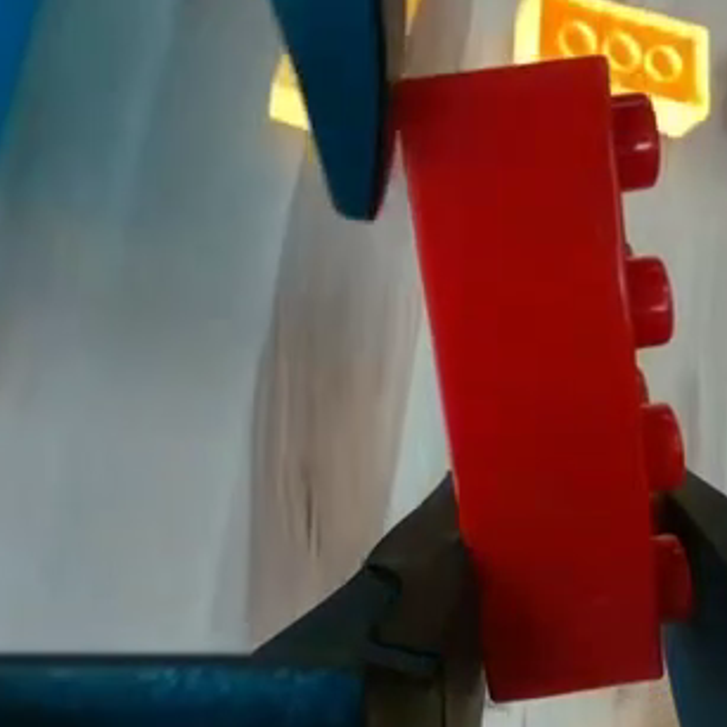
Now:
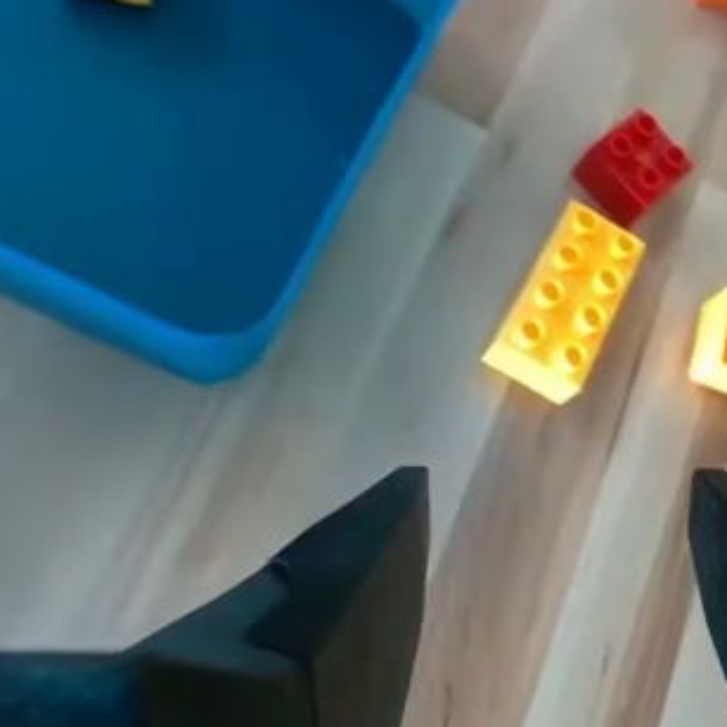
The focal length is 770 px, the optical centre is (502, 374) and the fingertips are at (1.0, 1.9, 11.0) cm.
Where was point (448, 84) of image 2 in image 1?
out of view
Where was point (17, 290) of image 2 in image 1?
out of view
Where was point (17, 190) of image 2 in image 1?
out of view
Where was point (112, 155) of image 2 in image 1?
out of view
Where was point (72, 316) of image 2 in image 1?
out of view
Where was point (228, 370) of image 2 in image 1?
out of view
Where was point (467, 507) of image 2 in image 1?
[284, 291]
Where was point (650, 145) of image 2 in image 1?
out of view
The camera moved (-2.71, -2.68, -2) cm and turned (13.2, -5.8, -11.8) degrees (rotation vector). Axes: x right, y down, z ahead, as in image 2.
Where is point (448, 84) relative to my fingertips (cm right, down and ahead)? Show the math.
Same point in image 1: out of view, so can't triangulate
Depth ≈ 29.1 cm
Right of the camera = (x − centre x) × depth ÷ focal length = (448 − 502) × 29.1 ÷ 770 = -2.0 cm
Down from the camera = (y − centre y) × depth ÷ focal length = (84 − 374) × 29.1 ÷ 770 = -11.0 cm
Offset = (right, down, depth) − fingertips = (-2.0, -11.0, 29.1) − (1.0, 1.9, 11.0) = (-3.0, -12.9, 18.1) cm
Between the fingers? no
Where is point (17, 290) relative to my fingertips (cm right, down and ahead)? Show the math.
Same point in image 1: out of view, so can't triangulate
Depth ≈ 20.4 cm
Right of the camera ≈ -13.0 cm
Down from the camera ≈ -2.3 cm
Offset = (right, down, depth) − fingertips = (-13.0, -2.3, 20.4) − (1.0, 1.9, 11.0) = (-14.0, -4.2, 9.4) cm
Between the fingers? no
